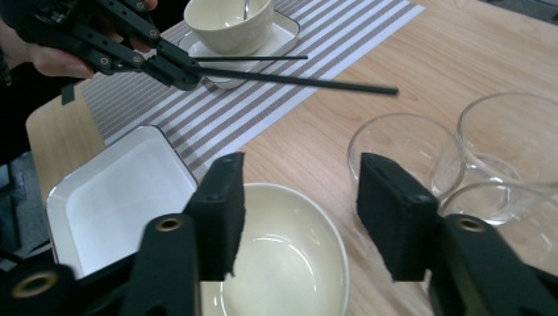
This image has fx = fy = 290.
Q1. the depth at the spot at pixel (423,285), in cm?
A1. 22.0 cm

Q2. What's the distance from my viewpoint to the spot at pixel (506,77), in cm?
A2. 30.6 cm

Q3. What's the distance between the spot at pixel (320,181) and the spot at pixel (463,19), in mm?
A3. 292 mm

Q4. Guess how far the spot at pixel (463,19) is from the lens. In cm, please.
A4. 36.4 cm

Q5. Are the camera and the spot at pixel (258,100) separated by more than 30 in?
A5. no

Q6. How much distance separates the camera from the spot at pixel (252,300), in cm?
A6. 21.1 cm

